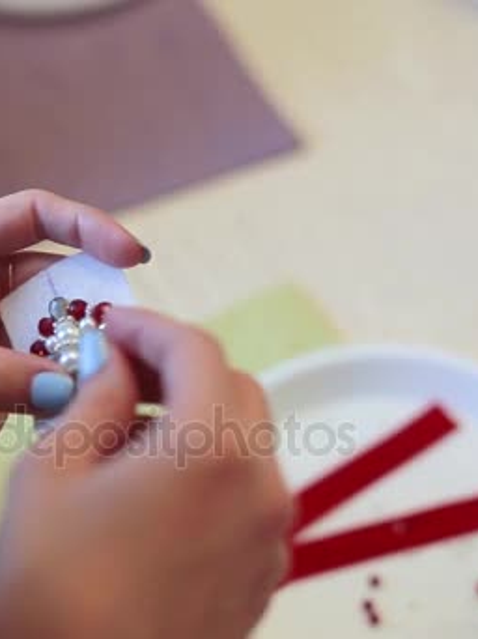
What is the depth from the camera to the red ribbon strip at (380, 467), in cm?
58.3
